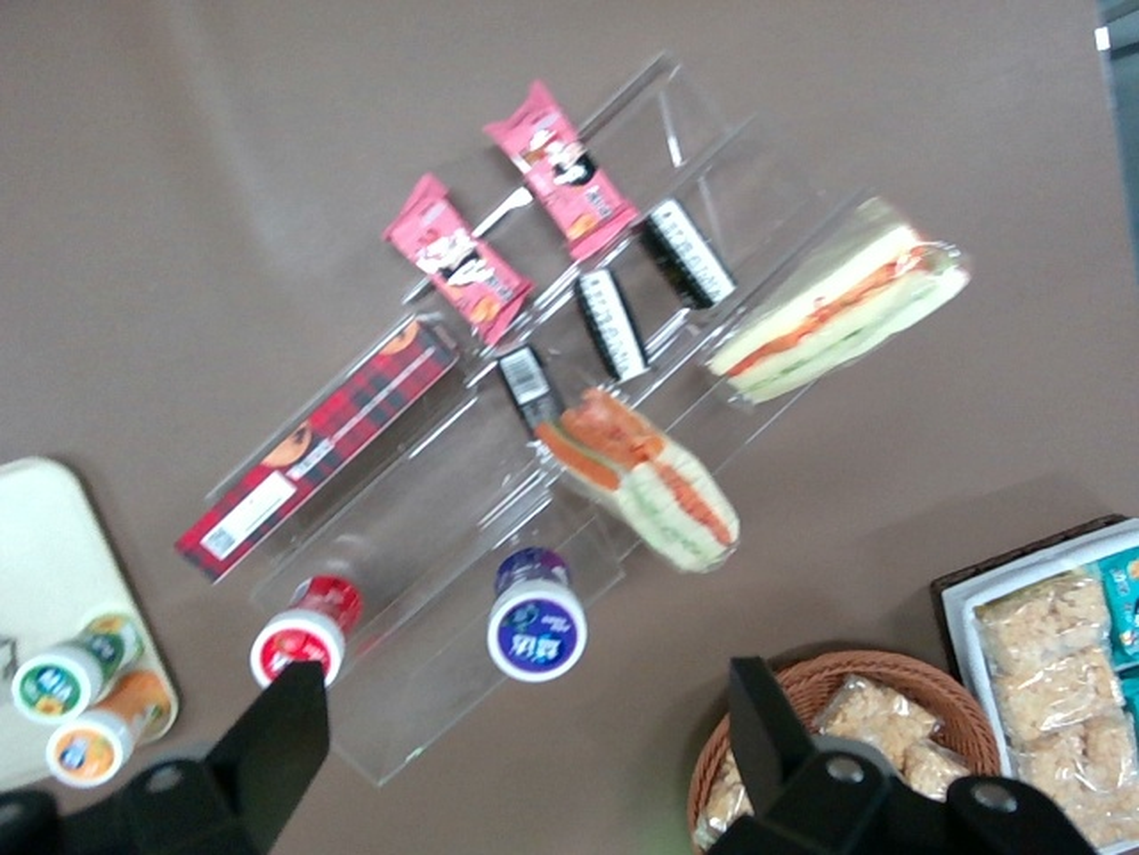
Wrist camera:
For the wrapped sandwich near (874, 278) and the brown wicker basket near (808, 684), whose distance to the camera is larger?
The brown wicker basket
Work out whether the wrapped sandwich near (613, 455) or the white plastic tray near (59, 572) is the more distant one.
The white plastic tray
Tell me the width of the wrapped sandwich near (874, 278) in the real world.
2.6 inches
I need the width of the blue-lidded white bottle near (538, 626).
2.1 inches
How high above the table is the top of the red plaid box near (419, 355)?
4.4 inches
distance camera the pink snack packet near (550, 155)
19.7 inches
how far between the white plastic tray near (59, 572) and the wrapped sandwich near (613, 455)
20.4 inches
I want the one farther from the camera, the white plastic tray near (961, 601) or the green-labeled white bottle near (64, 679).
The white plastic tray
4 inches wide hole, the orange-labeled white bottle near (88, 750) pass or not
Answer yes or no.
Yes
